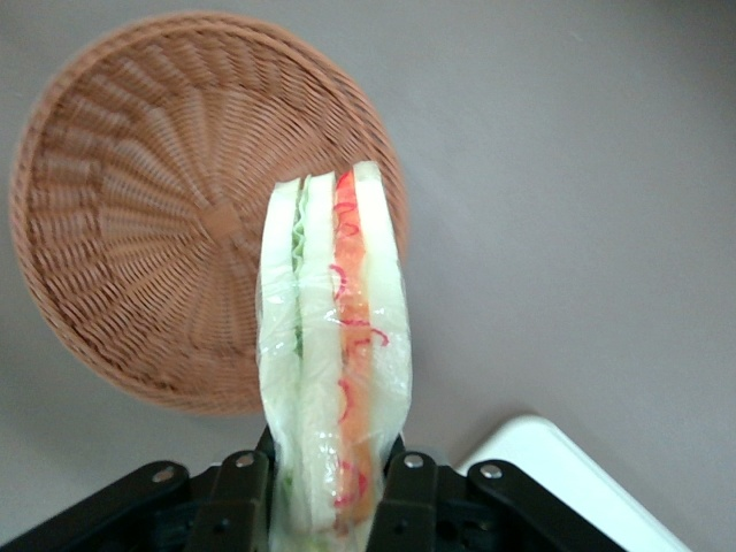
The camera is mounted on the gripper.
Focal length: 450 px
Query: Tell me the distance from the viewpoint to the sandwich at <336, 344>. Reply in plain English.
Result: Roughly 145 mm.
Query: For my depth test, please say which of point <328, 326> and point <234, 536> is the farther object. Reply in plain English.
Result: That's point <328, 326>.
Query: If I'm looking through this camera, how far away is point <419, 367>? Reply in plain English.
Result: That's 394 mm.
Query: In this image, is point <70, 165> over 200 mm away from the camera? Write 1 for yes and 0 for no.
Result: 1
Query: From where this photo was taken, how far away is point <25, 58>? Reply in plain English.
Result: Somewhere near 362 mm.
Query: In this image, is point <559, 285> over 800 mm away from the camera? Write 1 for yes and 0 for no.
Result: 0
